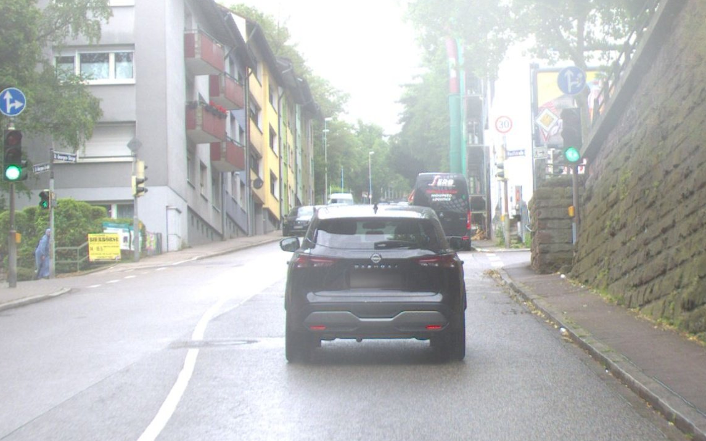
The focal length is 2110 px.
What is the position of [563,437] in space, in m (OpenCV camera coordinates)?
(1.45, 1.49, 14.50)

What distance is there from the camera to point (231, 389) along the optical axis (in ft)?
61.2

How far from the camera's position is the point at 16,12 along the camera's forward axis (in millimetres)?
50610

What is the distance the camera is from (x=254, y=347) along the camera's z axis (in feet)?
78.8

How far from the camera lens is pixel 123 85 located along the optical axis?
76140mm

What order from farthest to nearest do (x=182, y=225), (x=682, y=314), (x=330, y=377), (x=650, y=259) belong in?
(x=182, y=225), (x=650, y=259), (x=682, y=314), (x=330, y=377)

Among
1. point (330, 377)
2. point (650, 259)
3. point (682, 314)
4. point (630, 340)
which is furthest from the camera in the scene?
point (650, 259)

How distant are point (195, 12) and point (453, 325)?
59.9m

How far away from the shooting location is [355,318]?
20.3 metres

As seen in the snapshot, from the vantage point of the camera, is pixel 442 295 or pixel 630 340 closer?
pixel 442 295

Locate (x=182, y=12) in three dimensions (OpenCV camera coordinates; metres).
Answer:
(-6.13, -7.46, 76.35)

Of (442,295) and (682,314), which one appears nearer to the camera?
(442,295)

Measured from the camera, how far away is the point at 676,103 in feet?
99.7

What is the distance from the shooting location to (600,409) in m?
16.6

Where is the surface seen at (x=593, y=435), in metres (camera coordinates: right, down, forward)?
(1.66, 1.48, 14.55)

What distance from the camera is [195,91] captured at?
78.5m

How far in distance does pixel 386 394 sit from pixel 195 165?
6048cm

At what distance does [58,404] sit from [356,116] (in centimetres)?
451

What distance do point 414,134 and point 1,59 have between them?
1282 inches

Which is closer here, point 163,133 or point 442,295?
point 442,295

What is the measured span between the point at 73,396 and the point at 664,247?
1255 cm

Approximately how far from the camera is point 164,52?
250 ft

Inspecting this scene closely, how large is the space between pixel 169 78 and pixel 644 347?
5536 centimetres
